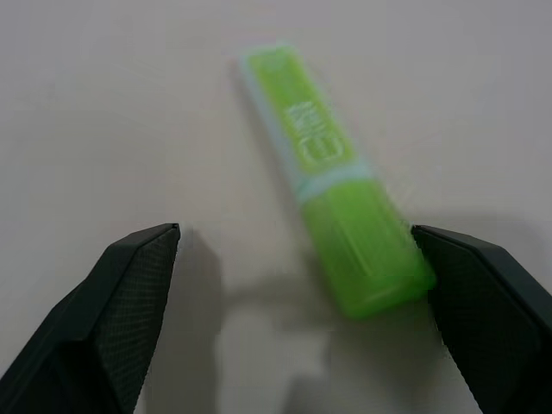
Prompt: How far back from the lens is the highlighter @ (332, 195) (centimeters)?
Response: 9.2

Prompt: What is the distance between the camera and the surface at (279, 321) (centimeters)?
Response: 9.2

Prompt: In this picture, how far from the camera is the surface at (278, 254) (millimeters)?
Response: 101

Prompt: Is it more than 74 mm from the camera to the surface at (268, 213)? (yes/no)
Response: Yes.

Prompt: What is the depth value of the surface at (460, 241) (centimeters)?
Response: 7.6

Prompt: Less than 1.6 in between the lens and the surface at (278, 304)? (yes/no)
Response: No.

